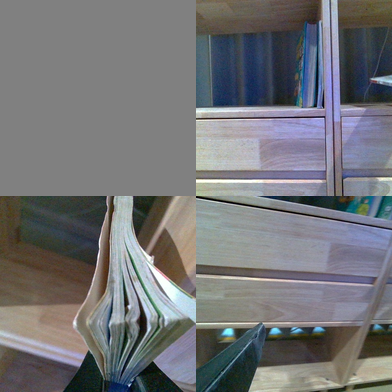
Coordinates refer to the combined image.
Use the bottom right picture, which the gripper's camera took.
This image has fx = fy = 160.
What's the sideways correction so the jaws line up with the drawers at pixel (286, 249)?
Left: 0.074 m.
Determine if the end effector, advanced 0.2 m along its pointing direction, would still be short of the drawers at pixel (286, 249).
Yes.
